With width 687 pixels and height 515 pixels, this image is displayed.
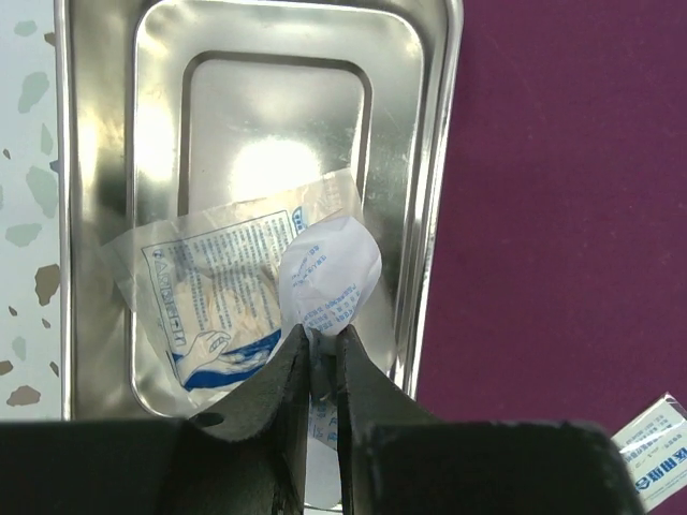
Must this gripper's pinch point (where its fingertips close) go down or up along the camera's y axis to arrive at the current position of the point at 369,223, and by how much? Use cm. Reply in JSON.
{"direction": "up", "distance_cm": 4.3}

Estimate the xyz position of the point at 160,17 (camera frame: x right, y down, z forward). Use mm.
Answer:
(-93, -119, 203)

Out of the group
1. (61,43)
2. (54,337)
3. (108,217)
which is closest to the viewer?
(61,43)

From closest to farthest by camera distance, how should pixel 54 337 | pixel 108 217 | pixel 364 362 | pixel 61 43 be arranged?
1. pixel 364 362
2. pixel 61 43
3. pixel 108 217
4. pixel 54 337

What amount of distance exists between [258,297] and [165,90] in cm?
11.4

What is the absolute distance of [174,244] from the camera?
0.701 ft

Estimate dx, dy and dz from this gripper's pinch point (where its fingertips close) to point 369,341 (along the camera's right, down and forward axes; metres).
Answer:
(0.018, 0.019, 0.076)

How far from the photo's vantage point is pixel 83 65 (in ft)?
0.572

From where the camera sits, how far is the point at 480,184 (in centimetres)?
20.7

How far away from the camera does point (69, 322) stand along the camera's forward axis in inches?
7.22

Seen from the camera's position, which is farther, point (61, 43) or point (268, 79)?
point (268, 79)

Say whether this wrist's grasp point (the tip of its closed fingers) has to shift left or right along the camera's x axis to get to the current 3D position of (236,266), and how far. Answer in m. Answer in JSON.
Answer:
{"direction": "left", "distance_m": 0.050}

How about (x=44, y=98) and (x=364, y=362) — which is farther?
(x=44, y=98)

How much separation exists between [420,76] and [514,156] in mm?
60

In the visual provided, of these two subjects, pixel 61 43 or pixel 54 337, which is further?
pixel 54 337

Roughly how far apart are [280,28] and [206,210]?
0.096 m

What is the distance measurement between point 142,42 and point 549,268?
233 mm

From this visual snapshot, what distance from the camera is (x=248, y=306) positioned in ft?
0.689

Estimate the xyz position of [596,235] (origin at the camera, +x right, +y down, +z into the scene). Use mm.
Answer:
(123, -13, 208)

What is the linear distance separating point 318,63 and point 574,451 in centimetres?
20.6

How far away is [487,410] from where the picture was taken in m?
0.225

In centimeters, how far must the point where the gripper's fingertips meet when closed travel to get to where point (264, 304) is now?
7.2

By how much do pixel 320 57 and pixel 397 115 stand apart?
0.047 metres

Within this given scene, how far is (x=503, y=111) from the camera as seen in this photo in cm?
20.1

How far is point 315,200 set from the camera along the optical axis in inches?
8.32

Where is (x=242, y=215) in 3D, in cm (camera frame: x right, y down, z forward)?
(-5.5, -2.3, 21.2)

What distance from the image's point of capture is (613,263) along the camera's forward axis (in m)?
0.209
